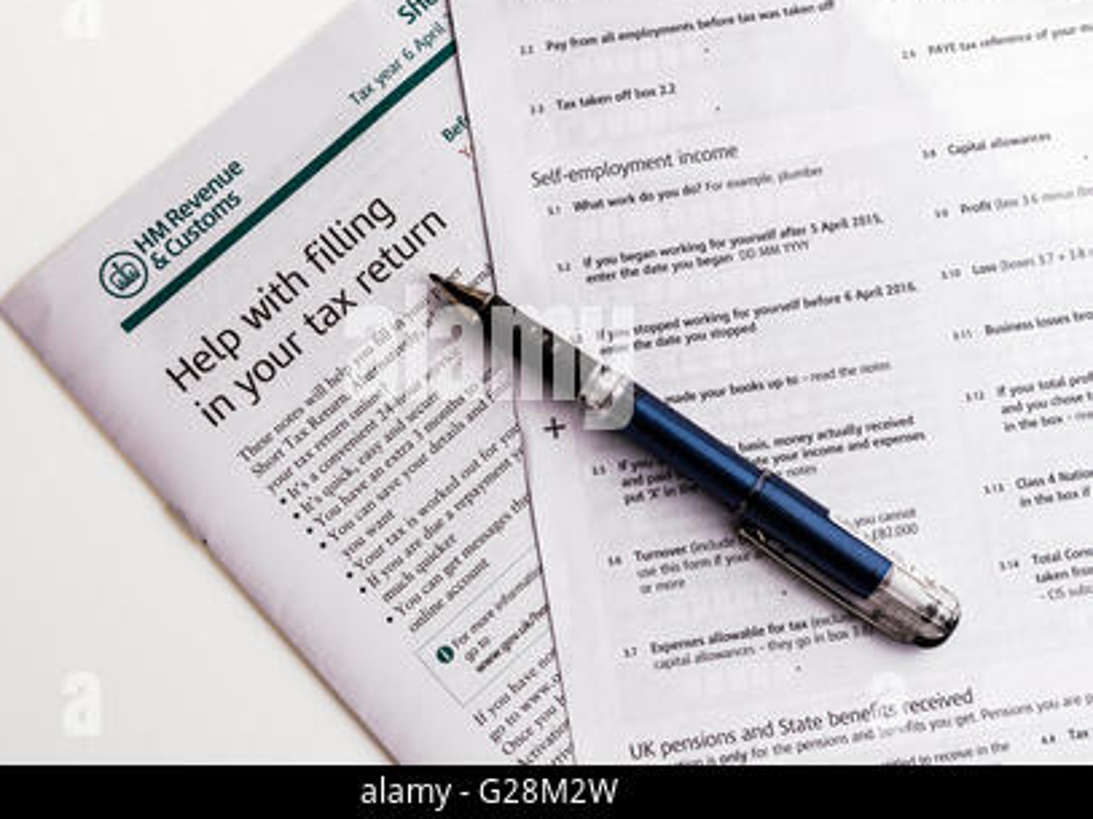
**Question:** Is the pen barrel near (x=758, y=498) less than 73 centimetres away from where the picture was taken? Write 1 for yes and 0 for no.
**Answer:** 1

